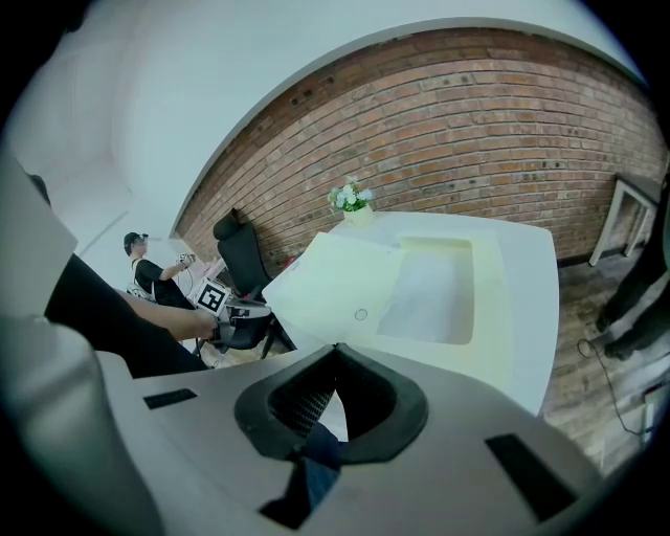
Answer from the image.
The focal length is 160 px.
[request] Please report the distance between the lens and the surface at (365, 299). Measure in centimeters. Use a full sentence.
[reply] The distance between the lens and the surface at (365, 299) is 36.6 cm.
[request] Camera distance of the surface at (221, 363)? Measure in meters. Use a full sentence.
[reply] Relative to the camera, the surface at (221, 363) sits at a depth of 1.518 m.
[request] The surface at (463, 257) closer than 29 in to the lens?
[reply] yep
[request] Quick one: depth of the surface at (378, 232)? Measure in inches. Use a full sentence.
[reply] Relative to the camera, the surface at (378, 232) sits at a depth of 21.9 in.
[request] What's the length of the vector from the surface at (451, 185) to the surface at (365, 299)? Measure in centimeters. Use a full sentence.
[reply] The distance from the surface at (451, 185) to the surface at (365, 299) is 73.5 cm.
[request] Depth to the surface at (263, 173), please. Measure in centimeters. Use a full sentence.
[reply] Looking through the camera, the surface at (263, 173) is about 84.5 cm away.
